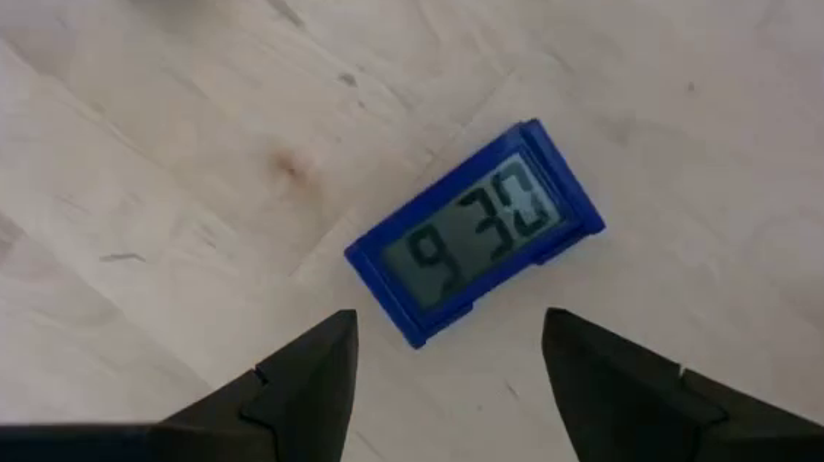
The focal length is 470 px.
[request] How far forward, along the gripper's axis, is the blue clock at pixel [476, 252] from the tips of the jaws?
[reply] 0.036 m
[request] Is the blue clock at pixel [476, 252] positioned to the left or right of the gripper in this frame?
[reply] right
